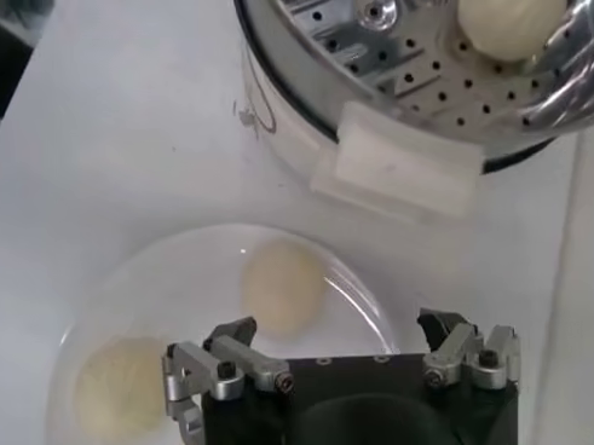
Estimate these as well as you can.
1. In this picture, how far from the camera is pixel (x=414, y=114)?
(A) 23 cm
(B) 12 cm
A
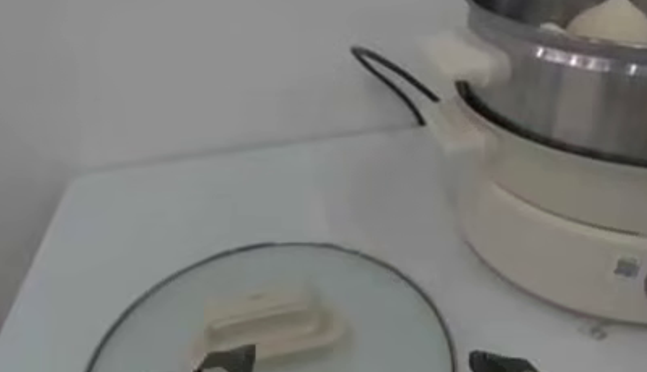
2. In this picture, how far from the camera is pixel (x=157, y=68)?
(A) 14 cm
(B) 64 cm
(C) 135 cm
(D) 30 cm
B
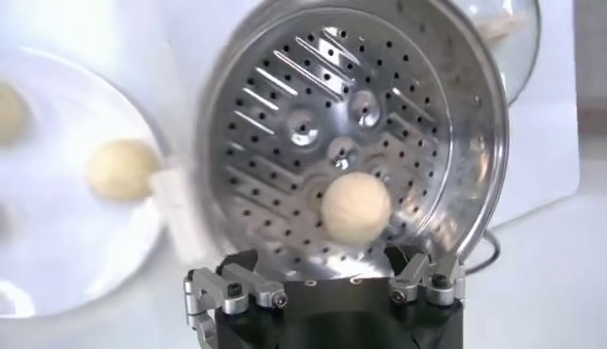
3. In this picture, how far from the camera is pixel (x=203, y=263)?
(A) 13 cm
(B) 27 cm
B
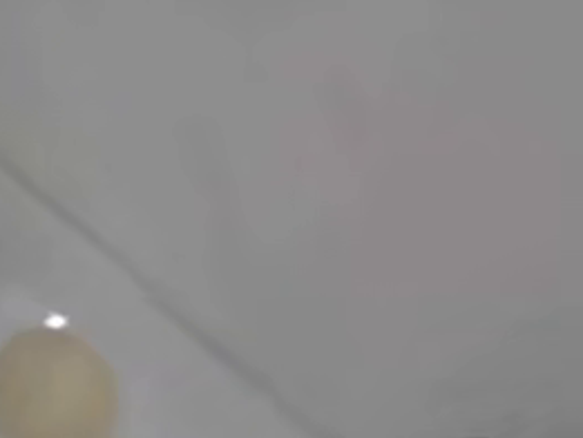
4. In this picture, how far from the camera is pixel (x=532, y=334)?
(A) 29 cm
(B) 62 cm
B
